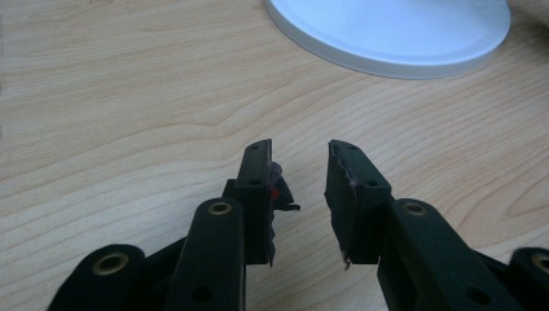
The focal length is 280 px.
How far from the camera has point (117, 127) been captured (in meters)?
0.163

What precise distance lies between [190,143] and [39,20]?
0.173 metres

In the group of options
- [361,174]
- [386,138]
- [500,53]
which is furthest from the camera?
[500,53]

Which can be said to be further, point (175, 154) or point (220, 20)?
point (220, 20)

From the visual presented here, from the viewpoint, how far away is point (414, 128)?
173 millimetres

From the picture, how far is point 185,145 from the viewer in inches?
6.26

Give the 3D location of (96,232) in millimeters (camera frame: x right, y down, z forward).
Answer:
(-83, 36, 131)

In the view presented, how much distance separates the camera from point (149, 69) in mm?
191

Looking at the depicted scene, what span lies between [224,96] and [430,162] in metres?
0.130

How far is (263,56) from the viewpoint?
0.203 metres

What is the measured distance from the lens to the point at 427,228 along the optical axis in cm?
6.3

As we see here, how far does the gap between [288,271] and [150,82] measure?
14.5 cm

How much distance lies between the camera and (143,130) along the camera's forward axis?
16.3cm

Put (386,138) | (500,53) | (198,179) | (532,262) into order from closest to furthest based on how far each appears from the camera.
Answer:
(532,262) → (198,179) → (386,138) → (500,53)

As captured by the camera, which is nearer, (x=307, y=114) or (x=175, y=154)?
(x=175, y=154)

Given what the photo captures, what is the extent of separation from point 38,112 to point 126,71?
5.6cm

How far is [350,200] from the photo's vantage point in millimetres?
80

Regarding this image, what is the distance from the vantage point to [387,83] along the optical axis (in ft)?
0.638

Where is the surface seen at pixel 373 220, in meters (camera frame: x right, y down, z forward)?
(0.027, 0.018, 0.076)

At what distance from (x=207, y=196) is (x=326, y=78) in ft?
0.375

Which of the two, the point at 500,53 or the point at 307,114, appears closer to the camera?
the point at 307,114

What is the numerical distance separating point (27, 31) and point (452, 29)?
32.1 centimetres

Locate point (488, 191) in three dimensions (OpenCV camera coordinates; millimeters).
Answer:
(118, 20, 152)
